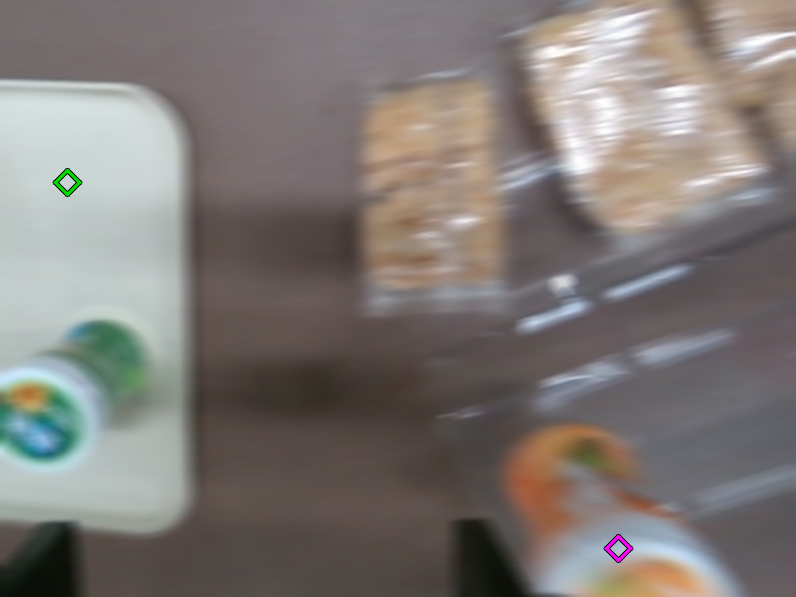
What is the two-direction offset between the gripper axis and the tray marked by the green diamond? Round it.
left: 0.13m; up: 0.09m
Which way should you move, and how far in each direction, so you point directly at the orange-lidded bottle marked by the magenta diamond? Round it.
right: 0.10m; down: 0.03m
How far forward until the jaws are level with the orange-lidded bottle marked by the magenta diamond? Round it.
about 0.04m
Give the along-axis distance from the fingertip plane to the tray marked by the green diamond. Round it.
about 0.22m
